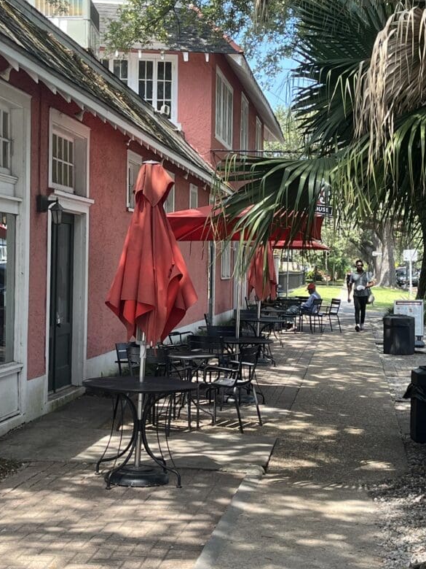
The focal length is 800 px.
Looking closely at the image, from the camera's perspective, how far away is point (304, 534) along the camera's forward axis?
5558 mm

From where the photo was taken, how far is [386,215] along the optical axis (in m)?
6.96

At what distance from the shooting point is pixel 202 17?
58.3 ft

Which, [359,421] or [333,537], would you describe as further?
[359,421]

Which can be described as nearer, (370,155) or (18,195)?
(370,155)

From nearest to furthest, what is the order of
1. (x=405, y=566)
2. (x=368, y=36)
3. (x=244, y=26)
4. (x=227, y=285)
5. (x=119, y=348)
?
(x=405, y=566) < (x=368, y=36) < (x=119, y=348) < (x=244, y=26) < (x=227, y=285)

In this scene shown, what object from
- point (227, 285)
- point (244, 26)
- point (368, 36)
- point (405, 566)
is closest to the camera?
point (405, 566)

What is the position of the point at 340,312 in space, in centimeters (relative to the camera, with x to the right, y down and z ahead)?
(491, 108, 3078)

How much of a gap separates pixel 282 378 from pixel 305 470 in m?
5.59

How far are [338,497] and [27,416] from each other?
12.6 ft

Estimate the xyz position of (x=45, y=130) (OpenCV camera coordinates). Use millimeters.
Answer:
(-1938, -1774, 9150)

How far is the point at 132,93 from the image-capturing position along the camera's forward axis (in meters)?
15.6

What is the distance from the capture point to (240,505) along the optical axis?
610 centimetres

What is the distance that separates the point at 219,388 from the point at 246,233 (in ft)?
10.8

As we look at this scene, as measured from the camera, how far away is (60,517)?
5.72 metres

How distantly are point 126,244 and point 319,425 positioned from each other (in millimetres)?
3875

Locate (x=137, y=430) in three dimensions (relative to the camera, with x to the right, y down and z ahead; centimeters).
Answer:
(-63, 122, 666)

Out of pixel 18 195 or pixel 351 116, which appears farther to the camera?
pixel 18 195

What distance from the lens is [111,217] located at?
12.0m

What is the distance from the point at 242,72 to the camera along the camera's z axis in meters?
22.8

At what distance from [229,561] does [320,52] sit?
455 cm

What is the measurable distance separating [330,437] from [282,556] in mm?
3805

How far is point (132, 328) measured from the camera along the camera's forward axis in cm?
663
